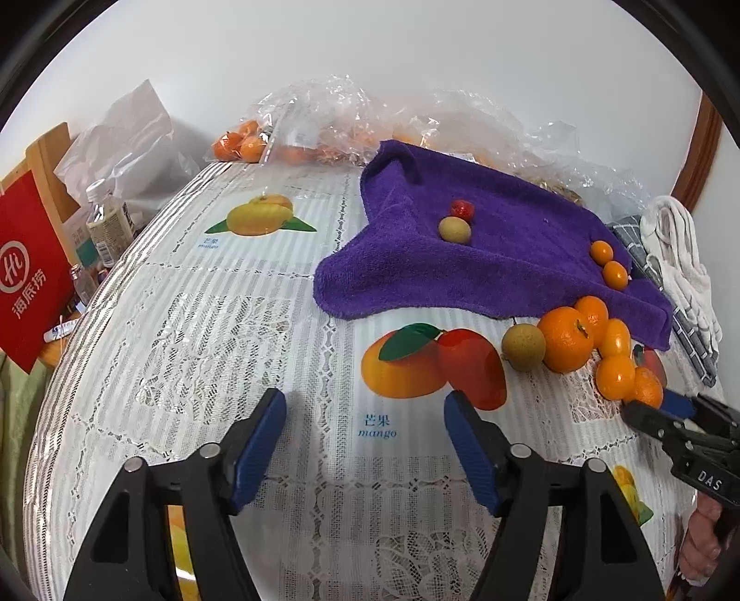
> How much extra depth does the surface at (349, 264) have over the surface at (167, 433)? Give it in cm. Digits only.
5.5
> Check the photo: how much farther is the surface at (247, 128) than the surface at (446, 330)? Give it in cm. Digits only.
11.4
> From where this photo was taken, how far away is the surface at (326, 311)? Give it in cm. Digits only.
15.3
